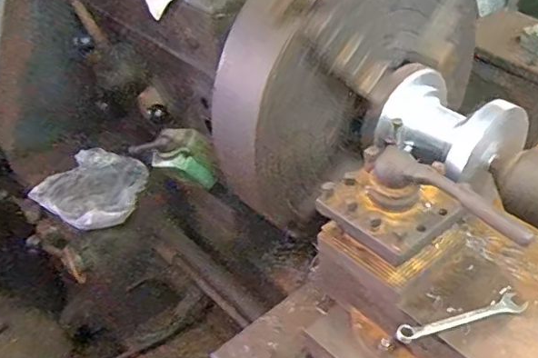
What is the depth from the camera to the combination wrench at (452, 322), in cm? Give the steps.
Edge pixels: (392, 338), (526, 302)
Actual span parallel to the image plane ≈ 16.0 cm
Span in the image = sqrt((526 - 392)^2 + (338 - 302)^2) = 139 px
Focal length ≈ 570 px
Depth = focal length * actual span / span in the image = 570 * 16.0 / 139 = 65.6 cm
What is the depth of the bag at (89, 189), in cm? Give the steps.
Edge pixels: (50, 175), (122, 223)
Actual span parallel to the image plane ≈ 18.7 cm
Span in the image = sqrt((122 - 50)^2 + (223 - 175)^2) = 87 px
Depth = focal length * actual span / span in the image = 570 * 18.7 / 87 = 122.5 cm
